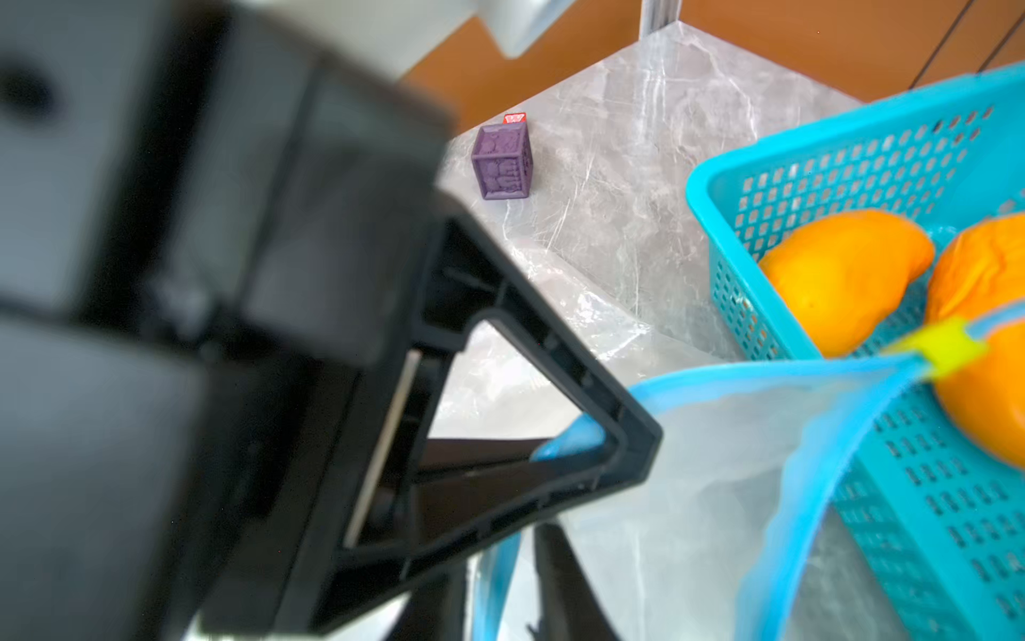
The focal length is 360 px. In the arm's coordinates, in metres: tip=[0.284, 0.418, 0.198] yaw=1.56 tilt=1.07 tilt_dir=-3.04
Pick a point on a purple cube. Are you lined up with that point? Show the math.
Purple cube: at (503, 161)
Where the gripper would land if it went straight down: (503, 518)
Error right in the image ≈ -0.026 m
Error up in the image ≈ 0.326 m
Image right, in the arm's axes = (cos(yaw), sin(yaw)) = (cos(1.56), sin(1.56)) = (0.011, 1.000)
Image up, in the arm's axes = (-sin(yaw), cos(yaw)) = (-1.000, 0.011)
Move = error right × image right + error up × image up = -0.026 × (0.011, 1.000) + 0.326 × (-1.000, 0.011) = (-0.326, -0.022) m
Target = tip + move = (0.284, 0.418) + (-0.326, -0.022) = (-0.042, 0.396) m
Length of the move = √((-0.326)² + (-0.022)²) = 0.327 m
Lined up (within 0.02 m)? 0.327 ≥ 0.02, so no
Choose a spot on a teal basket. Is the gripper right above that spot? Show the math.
Teal basket: at (923, 156)
Where the gripper would land if it went straight down: (503, 518)
Error right in the image ≈ 0.286 m
Error up in the image ≈ 0.223 m
Image right, in the arm's axes = (cos(yaw), sin(yaw)) = (cos(1.56), sin(1.56)) = (0.011, 1.000)
Image up, in the arm's axes = (-sin(yaw), cos(yaw)) = (-1.000, 0.011)
Move = error right × image right + error up × image up = 0.286 × (0.011, 1.000) + 0.223 × (-1.000, 0.011) = (-0.220, 0.288) m
Target = tip + move = (0.284, 0.418) + (-0.220, 0.288) = (0.064, 0.706) m
Length of the move = √((-0.220)² + 0.288²) = 0.362 m
Lined up (within 0.02 m)? 0.362 ≥ 0.02, so no
